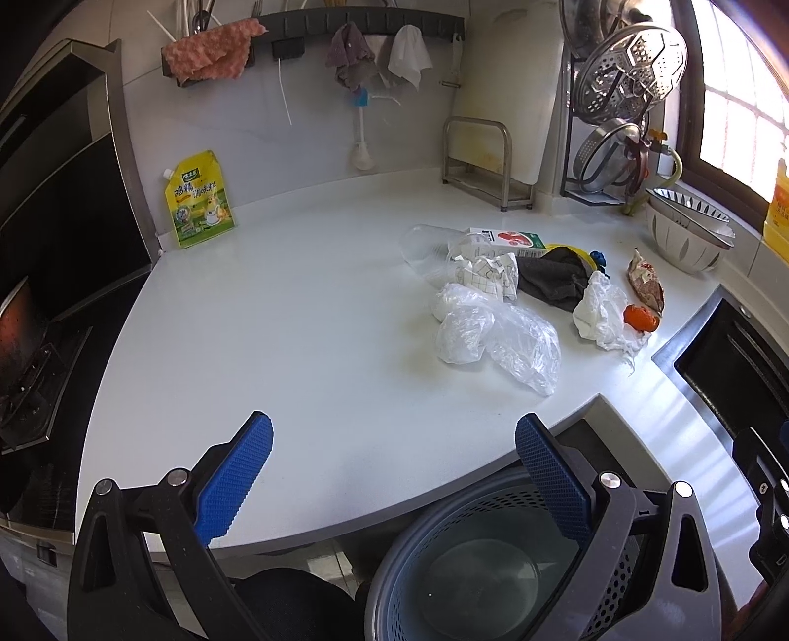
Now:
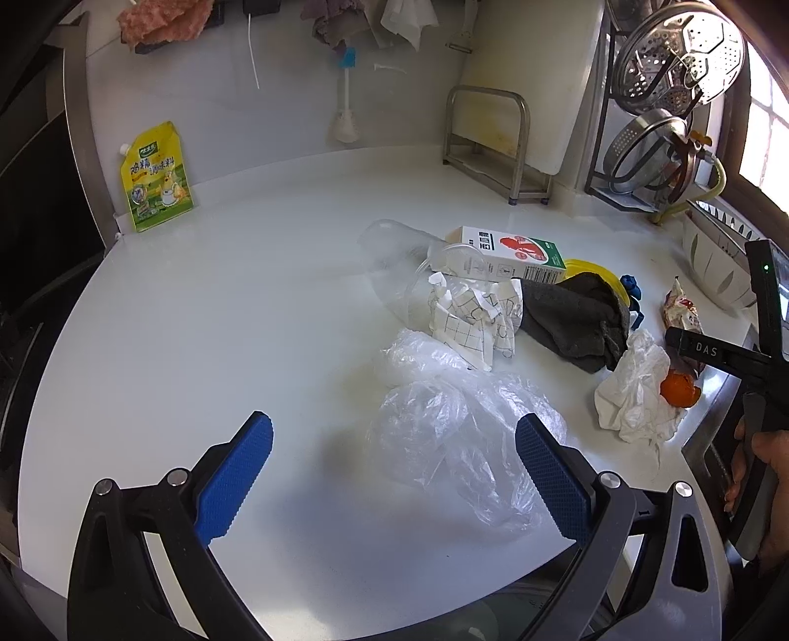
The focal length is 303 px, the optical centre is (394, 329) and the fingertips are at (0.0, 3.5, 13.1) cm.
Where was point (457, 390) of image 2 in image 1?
[487, 307]
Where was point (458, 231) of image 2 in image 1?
[467, 231]
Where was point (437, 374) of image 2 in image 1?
[472, 302]
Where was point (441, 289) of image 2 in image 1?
[464, 262]
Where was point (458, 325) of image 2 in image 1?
[479, 279]
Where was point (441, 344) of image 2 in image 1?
[471, 289]
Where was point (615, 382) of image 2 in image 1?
[584, 305]
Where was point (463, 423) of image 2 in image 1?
[493, 325]
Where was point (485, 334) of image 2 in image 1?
[496, 284]
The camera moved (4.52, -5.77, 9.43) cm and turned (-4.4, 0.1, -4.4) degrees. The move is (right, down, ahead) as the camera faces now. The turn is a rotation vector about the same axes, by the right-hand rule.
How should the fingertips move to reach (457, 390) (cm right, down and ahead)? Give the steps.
Same point in image 1: (487, 307)
Lens distortion: small
Corrected for the turn = (487, 307) rotated by (4.4, -0.1, 4.4) degrees = (489, 291)
Parallax in y = 291 - 390 = -99 px
Pixels from centre = 291 - 329 = -38 px
Depth = (focal length * move down - pixels from centre * move ahead) / parallax = (303 * (-5.77) - (-38) * 9.43) / (-99) = (-1748.31 - (-358.34)) / (-99) = -1389.97 / (-99) = 14.0 cm
Right of the camera = (x - centre x) * depth / focal length = (457 - 394) * 14.0 / 303 = 2.9 cm
Down from the camera = (y - centre y) * depth / focal length = (390 - 329) * 14.0 / 303 = 2.8 cm
From the fingertips = (right, down, depth) - fingertips = (2.9, 2.8, 14.0) - (0.0, 3.5, 13.1) = (2.9, -0.7, 0.9) cm
Between the fingers? maybe
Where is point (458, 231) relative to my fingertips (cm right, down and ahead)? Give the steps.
Same point in image 1: (467, 231)
Lens distortion: too large to triangulate
Estimated depth: about 27.7 cm
Right of the camera: about 6.1 cm
Down from the camera: about -9.4 cm
From the fingertips = (right, down, depth) - fingertips = (6.1, -9.4, 27.7) - (0.0, 3.5, 13.1) = (6.1, -12.9, 14.6) cm
Between the fingers? no
